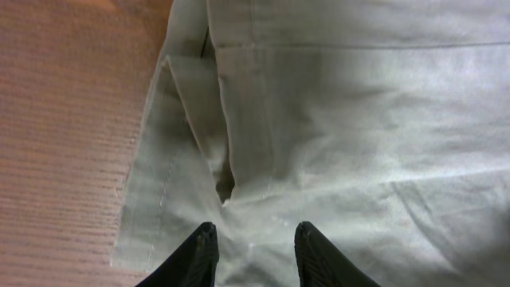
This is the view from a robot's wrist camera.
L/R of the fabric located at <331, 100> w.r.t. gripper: right
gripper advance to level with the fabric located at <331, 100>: 6 cm
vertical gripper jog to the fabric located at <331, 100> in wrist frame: up by 3 cm
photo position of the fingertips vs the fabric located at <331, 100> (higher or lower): lower
